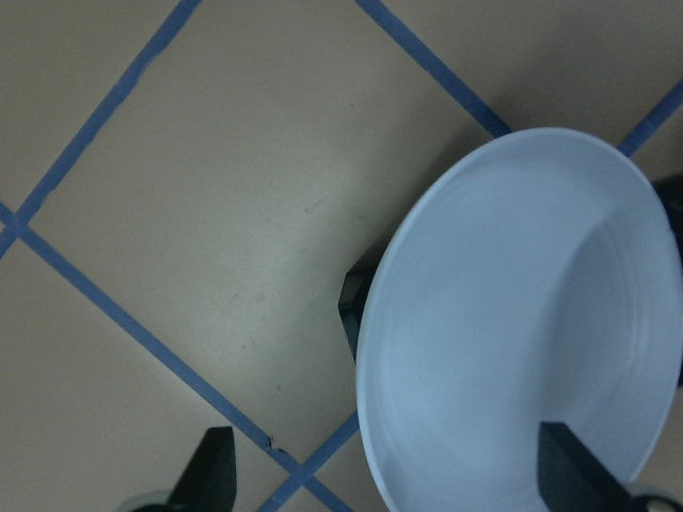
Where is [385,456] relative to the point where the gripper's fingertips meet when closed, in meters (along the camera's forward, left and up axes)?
(0.064, -0.006, -0.032)

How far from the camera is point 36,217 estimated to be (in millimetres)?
305

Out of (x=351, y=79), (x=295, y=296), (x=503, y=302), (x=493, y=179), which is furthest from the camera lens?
(x=295, y=296)

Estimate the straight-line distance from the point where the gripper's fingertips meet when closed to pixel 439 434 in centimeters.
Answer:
10.6

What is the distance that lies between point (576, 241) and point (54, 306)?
31.2 cm

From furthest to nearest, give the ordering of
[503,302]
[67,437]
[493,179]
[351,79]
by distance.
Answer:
[67,437] → [351,79] → [503,302] → [493,179]

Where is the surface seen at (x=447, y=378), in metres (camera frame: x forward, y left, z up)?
(0.257, -0.054, -0.062)

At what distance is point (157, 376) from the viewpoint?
0.32 meters

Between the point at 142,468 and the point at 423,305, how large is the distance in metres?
0.22

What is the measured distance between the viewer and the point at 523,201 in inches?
9.63

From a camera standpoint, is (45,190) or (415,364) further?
(45,190)

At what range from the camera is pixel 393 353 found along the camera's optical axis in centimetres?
23.6

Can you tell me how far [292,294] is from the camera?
30.5 cm

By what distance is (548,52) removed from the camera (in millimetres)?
276

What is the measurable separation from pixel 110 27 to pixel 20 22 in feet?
0.17

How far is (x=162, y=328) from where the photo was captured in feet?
1.02

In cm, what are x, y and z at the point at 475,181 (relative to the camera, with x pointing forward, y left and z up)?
(23.0, -6.1, 3.5)

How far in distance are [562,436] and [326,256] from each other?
0.19 meters

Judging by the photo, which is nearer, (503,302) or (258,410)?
(503,302)

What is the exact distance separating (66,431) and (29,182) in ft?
0.53

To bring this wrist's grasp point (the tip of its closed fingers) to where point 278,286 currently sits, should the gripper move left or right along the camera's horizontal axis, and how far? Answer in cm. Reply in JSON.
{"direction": "left", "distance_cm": 5.3}

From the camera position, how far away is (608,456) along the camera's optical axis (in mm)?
263

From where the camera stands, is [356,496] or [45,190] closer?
[45,190]

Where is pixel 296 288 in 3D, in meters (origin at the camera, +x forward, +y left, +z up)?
(0.304, 0.030, -0.019)

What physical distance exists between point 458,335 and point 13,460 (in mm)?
307

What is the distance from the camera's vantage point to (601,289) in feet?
0.87

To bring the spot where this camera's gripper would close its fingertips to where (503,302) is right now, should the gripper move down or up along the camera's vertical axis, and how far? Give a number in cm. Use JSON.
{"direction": "up", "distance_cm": 3.4}
